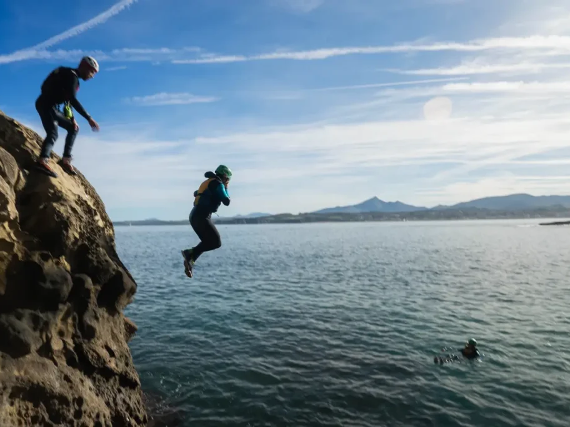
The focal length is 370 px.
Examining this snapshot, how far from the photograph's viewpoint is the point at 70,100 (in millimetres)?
10179

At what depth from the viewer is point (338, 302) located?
32.0m

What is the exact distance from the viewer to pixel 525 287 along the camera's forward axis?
3847 centimetres

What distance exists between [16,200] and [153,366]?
1234cm

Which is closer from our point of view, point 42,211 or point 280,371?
point 42,211

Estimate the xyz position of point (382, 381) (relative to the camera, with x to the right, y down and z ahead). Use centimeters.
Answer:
(442, 766, 1689)

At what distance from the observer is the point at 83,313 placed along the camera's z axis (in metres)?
9.92

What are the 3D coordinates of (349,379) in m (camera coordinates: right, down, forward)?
(2.97, 7.66, 17.02)

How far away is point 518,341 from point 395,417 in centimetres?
1231

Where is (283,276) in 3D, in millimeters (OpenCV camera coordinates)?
(-239, 8081, 47047)

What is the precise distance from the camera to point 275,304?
31721 millimetres

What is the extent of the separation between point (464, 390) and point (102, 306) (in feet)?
49.8

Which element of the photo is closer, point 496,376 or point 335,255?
point 496,376

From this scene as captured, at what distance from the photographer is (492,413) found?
14.3m

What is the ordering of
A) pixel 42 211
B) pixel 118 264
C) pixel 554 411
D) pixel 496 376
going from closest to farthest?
pixel 42 211 → pixel 118 264 → pixel 554 411 → pixel 496 376

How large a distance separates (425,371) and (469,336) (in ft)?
22.6

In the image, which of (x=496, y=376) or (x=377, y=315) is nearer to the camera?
(x=496, y=376)

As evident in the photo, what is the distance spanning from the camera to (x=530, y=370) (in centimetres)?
1795

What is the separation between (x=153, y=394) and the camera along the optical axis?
15681 millimetres

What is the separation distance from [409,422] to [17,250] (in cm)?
1405

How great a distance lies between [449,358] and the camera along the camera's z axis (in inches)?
766

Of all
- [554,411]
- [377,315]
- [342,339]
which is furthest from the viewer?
[377,315]

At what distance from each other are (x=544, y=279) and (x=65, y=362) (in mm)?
48453
